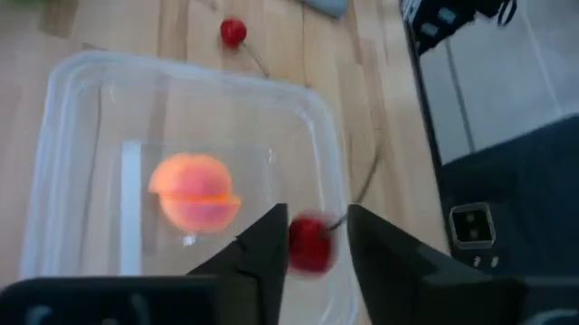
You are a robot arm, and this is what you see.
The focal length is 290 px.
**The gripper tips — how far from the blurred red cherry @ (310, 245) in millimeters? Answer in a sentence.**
The blurred red cherry @ (310, 245) is 12 millimeters away.

